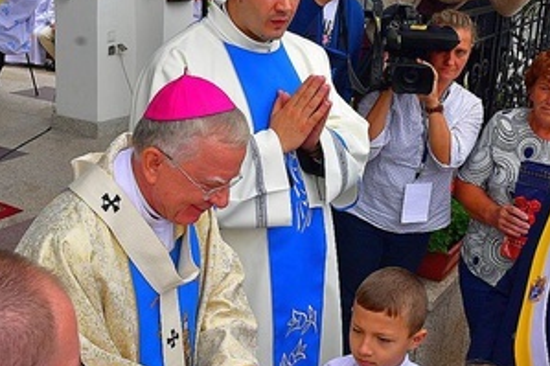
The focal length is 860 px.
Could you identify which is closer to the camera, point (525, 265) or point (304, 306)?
point (525, 265)

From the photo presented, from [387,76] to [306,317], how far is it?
961mm

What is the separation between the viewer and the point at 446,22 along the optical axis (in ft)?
10.8

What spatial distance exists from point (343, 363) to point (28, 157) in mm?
4377

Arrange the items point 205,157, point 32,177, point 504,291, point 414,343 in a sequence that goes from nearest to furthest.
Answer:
point 205,157, point 414,343, point 504,291, point 32,177

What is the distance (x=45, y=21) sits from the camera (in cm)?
1020

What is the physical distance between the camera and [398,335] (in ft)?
7.94

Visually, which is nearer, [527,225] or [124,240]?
[124,240]

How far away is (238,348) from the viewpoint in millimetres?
2417

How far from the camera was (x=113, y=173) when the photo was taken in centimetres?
220

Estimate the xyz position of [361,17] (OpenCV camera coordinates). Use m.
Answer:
(0.38, -0.73, 3.80)

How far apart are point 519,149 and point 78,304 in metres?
1.89

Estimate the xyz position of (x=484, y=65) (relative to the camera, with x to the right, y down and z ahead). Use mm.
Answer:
(1175, -662, 4835)

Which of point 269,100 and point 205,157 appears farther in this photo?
point 269,100

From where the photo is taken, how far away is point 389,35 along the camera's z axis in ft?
10.2

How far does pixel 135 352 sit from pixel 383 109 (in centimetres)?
156

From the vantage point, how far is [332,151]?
9.97ft

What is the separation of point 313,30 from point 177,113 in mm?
1716

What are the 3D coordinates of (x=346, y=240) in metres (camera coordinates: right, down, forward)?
(0.30, 0.24, 3.66)

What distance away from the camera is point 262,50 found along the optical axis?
3.14 metres

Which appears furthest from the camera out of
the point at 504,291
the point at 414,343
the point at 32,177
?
the point at 32,177

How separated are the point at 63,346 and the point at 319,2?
8.60ft

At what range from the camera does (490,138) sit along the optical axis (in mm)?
3358
